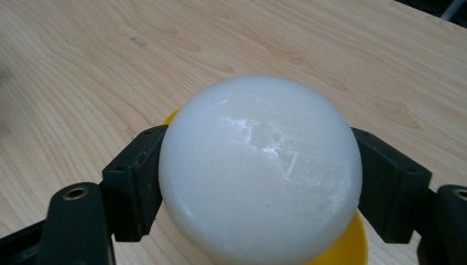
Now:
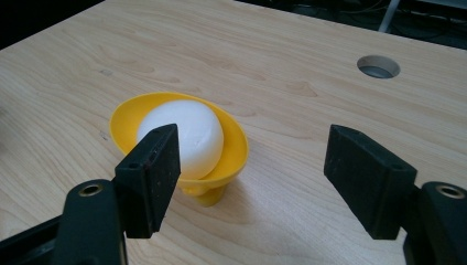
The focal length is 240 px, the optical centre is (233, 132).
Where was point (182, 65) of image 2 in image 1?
[236, 48]
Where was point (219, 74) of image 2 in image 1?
[286, 70]
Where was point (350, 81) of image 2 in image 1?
[465, 112]
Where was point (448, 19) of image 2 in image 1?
out of view
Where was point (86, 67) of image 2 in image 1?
[114, 30]
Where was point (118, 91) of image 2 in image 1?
[153, 71]
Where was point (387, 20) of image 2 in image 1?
[452, 10]
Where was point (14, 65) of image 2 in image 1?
[26, 11]
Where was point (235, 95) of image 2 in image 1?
hidden
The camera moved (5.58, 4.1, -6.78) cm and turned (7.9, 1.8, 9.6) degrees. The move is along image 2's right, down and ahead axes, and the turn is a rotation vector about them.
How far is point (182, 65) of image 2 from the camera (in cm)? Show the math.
Same point in image 1: (236, 48)
Lens distortion: small
Without the rotation = (236, 48) rotated by (-7.9, -1.8, -9.6) degrees = (218, 85)
Disparity in x = 218 − 182 = 36 px
Pixels from centre = 218 − 233 = -15 px
Depth = (focal length × move right − pixels from centre × move ahead) ÷ disparity = (240 × 5.58 − (-15) × (-6.78)) ÷ 36 = (1339.2 − 101.7) ÷ 36 = 1237.5 ÷ 36 = 34.4 cm
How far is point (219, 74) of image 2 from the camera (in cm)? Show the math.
Same point in image 1: (286, 70)
Lens distortion: small
Without the rotation = (286, 70) rotated by (-7.9, -1.8, -9.6) degrees = (269, 97)
Disparity in x = 269 − 219 = 50 px
Pixels from centre = 269 − 233 = 36 px
Depth = (focal length × move right − pixels from centre × move ahead) ÷ disparity = (240 × 5.58 − 36 × (-6.78)) ÷ 50 = (1339.2 − (-244.08)) ÷ 50 = 1583.28 ÷ 50 = 31.7 cm
